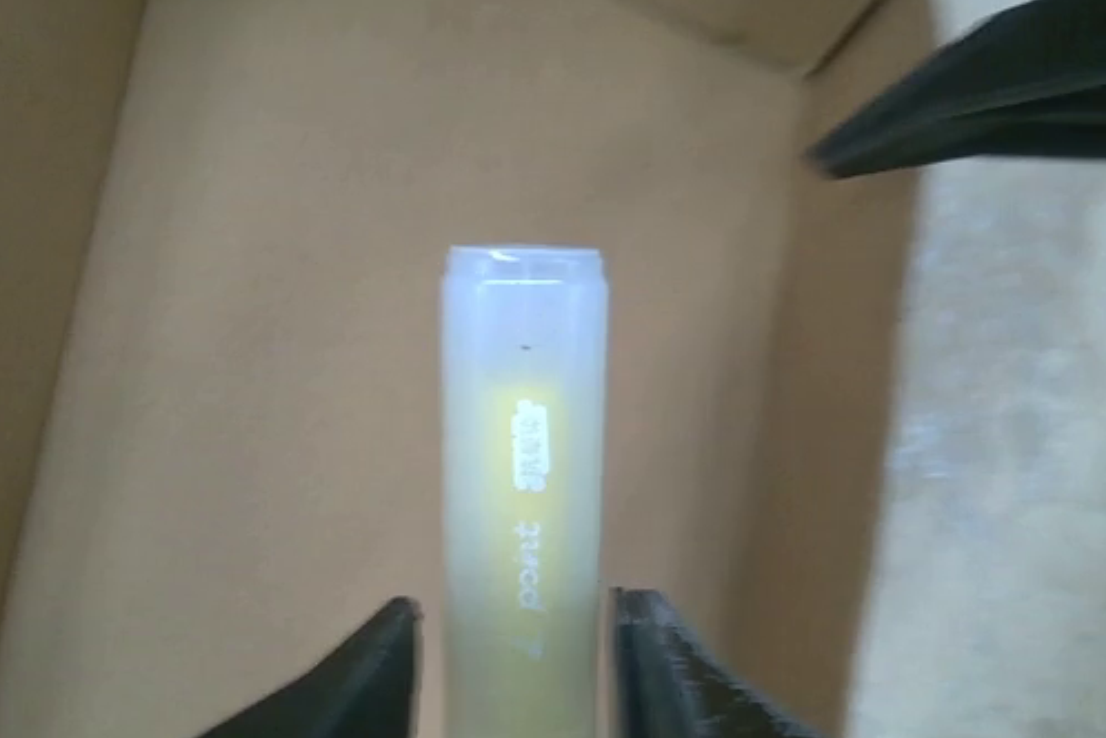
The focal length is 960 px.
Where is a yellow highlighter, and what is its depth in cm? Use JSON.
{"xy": [527, 294], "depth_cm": 11.4}
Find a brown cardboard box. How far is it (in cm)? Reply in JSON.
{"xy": [416, 78], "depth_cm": 25.1}
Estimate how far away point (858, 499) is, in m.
0.213
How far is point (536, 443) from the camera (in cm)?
11.7
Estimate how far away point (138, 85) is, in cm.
23.4
